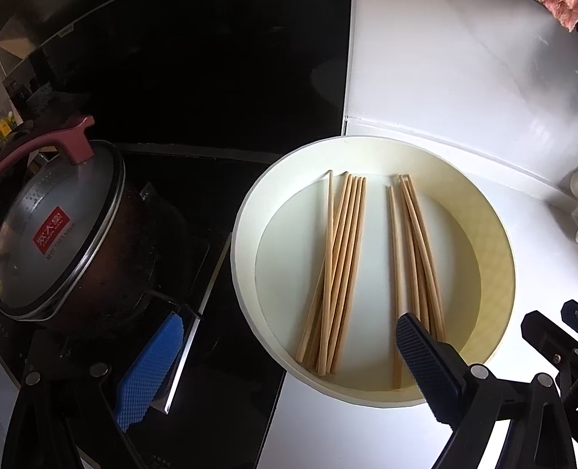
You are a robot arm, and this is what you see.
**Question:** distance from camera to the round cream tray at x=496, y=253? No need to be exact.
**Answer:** About 23 centimetres from the camera.

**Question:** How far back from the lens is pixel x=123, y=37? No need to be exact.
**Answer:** I'd say 25 centimetres.

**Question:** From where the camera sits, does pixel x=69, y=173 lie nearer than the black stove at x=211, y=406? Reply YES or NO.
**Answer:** YES.

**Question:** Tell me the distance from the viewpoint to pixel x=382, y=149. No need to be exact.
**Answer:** Around 31 centimetres.

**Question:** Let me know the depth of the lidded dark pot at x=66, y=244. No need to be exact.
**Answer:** The lidded dark pot at x=66, y=244 sits about 14 centimetres away.

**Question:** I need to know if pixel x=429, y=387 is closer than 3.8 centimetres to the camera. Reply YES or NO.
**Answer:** NO.

